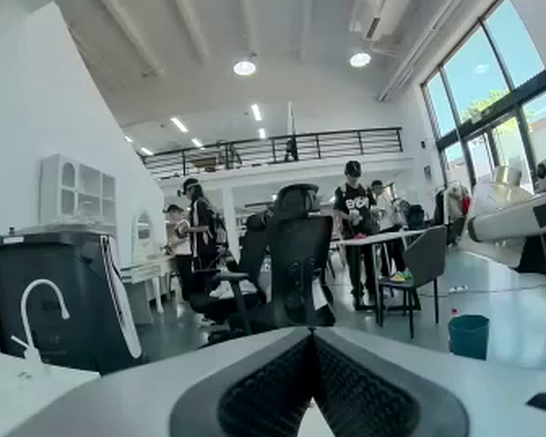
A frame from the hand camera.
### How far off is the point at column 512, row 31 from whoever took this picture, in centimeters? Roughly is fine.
It's roughly 221 cm from the lens.

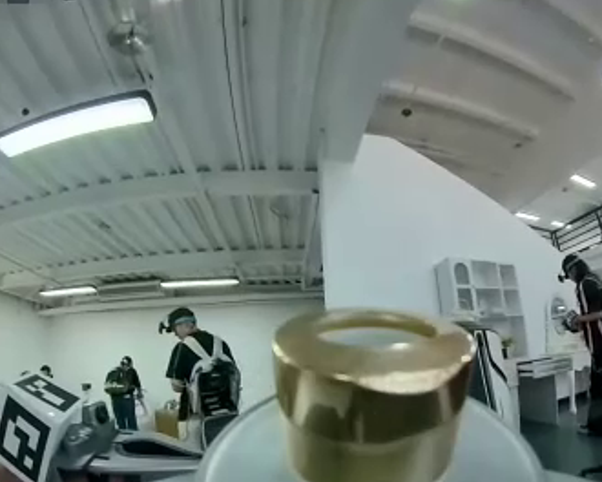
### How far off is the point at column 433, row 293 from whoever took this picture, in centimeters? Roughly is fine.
It's roughly 243 cm from the lens.

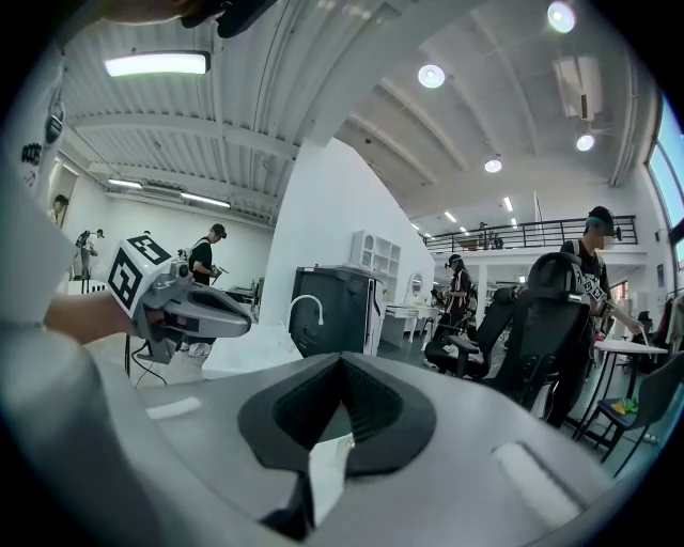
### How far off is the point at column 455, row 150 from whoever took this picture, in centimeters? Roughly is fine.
It's roughly 393 cm from the lens.

